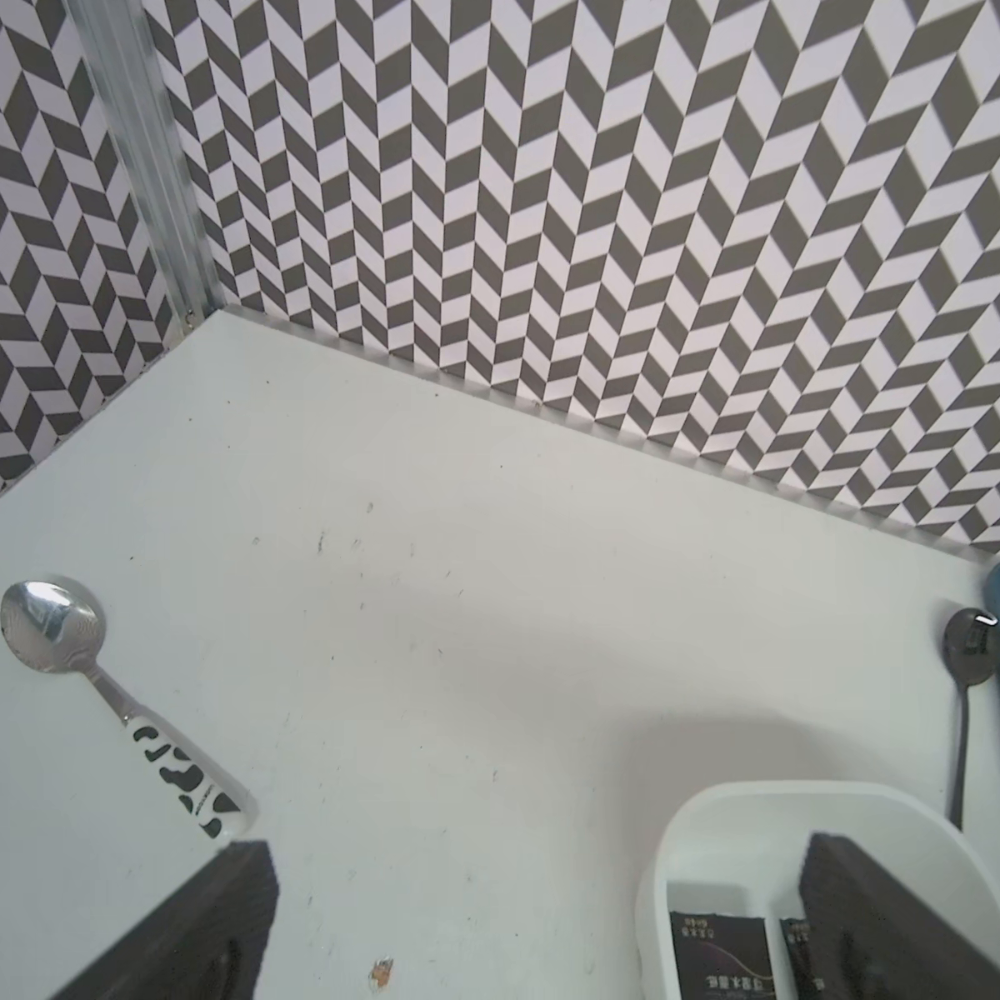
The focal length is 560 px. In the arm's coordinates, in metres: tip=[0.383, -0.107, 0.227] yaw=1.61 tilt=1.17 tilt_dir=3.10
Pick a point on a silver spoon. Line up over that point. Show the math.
Silver spoon: at (55, 627)
Where the gripper would land: (417, 955)
Offset right in the image ~ -0.214 m
Offset up in the image ~ 0.136 m
Image right, in the arm's axes = (cos(yaw), sin(yaw)) = (cos(1.61), sin(1.61)) = (-0.039, 0.999)
Image up, in the arm's axes = (-sin(yaw), cos(yaw)) = (-0.999, -0.039)
Move = offset right * image right + offset up * image up = -0.214 * (-0.039, 0.999) + 0.136 * (-0.999, -0.039) = (-0.128, -0.219) m
Target = tip + move = (0.383, -0.107) + (-0.128, -0.219) = (0.255, -0.326) m
Length of the move = sqrt((-0.128)**2 + (-0.219)**2) = 0.254 m
Already lined up (within 0.02 m)? 0.254 >= 0.02, so no
